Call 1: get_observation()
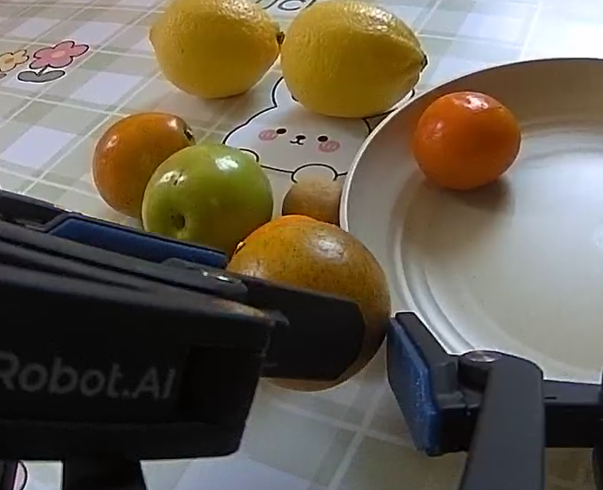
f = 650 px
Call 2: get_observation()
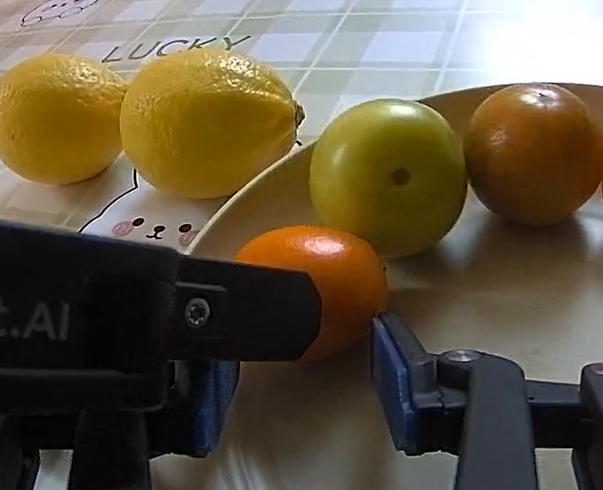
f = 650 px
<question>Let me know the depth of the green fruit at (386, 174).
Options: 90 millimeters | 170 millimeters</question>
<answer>170 millimeters</answer>
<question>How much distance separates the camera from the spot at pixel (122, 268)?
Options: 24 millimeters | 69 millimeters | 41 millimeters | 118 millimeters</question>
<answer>69 millimeters</answer>
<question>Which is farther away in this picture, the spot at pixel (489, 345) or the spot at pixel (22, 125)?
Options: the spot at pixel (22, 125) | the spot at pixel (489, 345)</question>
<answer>the spot at pixel (22, 125)</answer>
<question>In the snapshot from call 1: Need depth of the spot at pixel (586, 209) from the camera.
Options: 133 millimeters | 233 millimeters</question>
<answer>233 millimeters</answer>
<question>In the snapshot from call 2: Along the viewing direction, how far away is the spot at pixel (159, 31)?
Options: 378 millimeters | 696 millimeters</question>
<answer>378 millimeters</answer>
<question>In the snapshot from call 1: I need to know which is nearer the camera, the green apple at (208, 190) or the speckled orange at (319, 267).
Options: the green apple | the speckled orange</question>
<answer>the speckled orange</answer>
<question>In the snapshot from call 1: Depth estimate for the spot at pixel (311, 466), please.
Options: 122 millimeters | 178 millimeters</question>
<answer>178 millimeters</answer>
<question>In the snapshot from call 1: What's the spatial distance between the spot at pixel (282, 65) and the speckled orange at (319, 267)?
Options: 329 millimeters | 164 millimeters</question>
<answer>164 millimeters</answer>
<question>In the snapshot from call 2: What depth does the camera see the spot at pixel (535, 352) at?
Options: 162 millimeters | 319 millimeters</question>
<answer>162 millimeters</answer>
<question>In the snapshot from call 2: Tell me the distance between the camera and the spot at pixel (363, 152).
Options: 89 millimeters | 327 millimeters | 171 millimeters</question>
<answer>171 millimeters</answer>
